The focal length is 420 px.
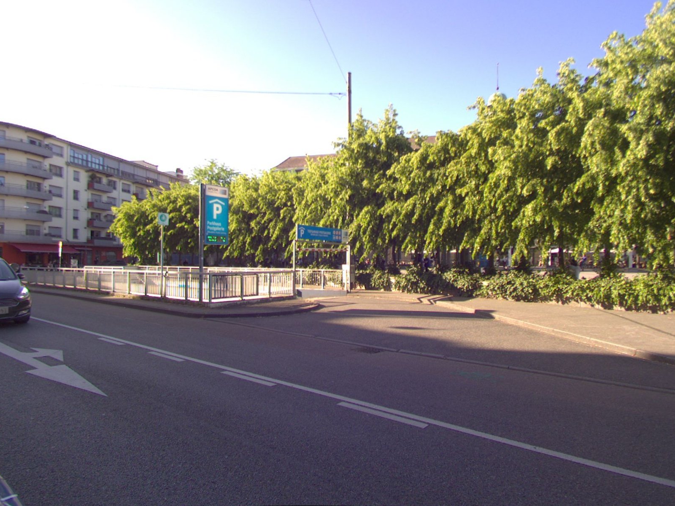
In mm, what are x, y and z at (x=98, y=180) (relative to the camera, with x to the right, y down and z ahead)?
(-38338, -11347, 64960)

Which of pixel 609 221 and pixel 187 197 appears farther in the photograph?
pixel 187 197

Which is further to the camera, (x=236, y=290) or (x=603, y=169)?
(x=236, y=290)

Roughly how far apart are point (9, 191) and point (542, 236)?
58810 millimetres

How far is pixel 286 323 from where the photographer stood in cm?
1096

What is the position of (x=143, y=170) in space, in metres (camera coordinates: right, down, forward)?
(-35.17, -14.46, 74.07)

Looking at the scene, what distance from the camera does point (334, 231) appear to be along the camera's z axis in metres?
18.5

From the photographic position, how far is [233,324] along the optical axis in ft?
35.9

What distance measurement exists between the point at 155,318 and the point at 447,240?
35.9 feet

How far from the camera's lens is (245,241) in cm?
2795

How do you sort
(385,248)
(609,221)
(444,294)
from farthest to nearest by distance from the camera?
(385,248) > (444,294) > (609,221)

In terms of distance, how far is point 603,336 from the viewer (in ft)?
28.4

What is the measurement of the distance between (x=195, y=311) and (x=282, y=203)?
14803 mm

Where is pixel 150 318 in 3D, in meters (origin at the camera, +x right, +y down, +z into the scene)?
(-5.32, 1.81, 11.66)

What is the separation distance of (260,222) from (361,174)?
950 cm

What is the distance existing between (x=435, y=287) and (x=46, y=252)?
54.9 m

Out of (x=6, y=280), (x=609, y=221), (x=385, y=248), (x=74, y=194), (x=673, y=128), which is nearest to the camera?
(x=6, y=280)

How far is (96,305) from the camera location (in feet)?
50.3

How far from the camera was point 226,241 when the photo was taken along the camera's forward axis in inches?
575

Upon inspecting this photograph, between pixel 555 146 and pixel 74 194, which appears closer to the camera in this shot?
pixel 555 146

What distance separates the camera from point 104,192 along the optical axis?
209 feet

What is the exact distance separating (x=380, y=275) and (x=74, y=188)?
5737 cm

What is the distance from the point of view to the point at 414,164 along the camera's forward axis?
56.9 ft
